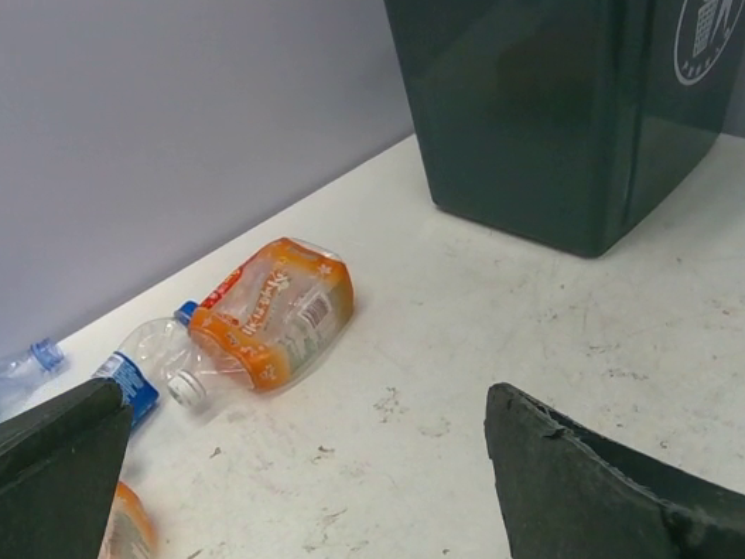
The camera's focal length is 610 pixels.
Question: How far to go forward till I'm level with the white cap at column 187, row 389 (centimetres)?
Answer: 20.4 cm

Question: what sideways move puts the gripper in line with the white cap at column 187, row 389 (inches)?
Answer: 4.5 in left

